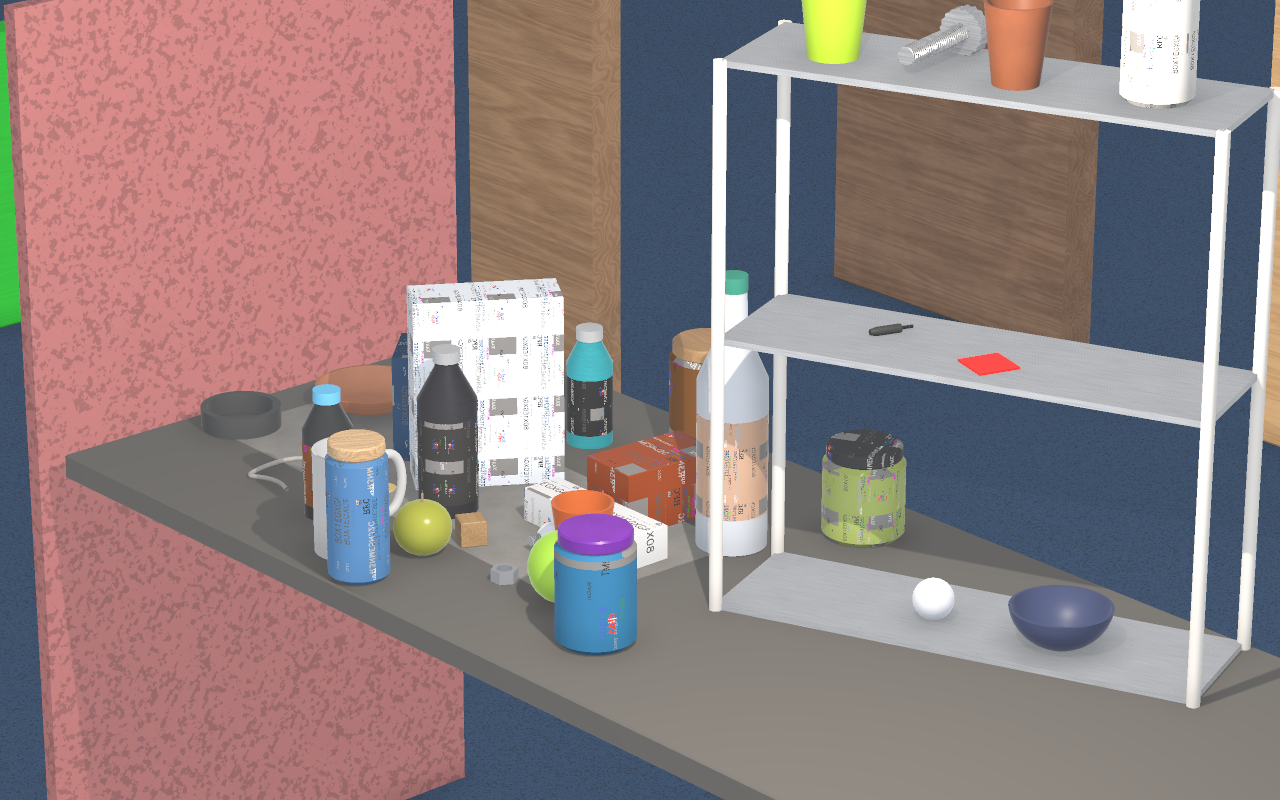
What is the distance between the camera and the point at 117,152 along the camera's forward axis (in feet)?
15.413

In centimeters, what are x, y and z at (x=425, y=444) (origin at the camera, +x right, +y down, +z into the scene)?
(-23.0, 4.8, 451.7)

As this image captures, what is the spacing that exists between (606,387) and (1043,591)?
66.7cm

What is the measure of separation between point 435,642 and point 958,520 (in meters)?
1.973

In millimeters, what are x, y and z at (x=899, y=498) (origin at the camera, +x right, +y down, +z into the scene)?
(275, 104, 4464)

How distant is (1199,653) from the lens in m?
4.080

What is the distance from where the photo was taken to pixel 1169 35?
12.894ft

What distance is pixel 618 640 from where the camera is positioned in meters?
4.209

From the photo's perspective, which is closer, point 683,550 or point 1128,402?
point 1128,402

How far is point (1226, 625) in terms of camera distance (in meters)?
5.776

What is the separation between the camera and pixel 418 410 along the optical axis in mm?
4515

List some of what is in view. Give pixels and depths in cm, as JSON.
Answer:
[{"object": "nut", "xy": [504, 574], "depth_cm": 437.2}]

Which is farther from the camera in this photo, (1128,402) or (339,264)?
(339,264)

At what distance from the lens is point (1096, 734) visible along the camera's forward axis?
4.045 metres

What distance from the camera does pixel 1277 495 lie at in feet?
20.378

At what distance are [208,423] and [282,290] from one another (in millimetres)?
228

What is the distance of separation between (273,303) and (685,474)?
0.649 m

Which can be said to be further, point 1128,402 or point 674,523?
point 674,523
